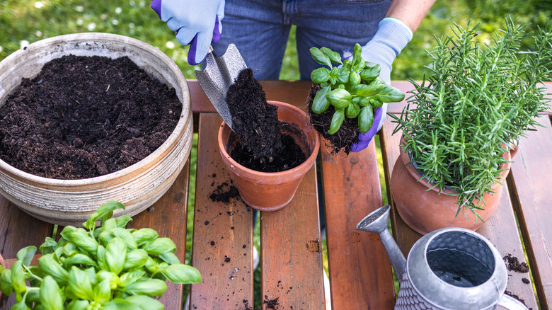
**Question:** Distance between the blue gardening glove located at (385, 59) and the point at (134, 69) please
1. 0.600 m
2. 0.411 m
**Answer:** 2.

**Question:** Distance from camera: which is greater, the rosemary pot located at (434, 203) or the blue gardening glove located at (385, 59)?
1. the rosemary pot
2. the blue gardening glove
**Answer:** 2.

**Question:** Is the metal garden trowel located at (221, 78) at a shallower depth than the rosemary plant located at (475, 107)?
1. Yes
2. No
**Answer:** 2.

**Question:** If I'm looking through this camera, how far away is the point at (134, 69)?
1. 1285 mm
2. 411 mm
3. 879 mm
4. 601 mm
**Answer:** 3.

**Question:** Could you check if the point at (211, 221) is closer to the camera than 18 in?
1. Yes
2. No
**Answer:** 2.

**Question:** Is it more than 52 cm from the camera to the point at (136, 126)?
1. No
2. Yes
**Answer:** 2.

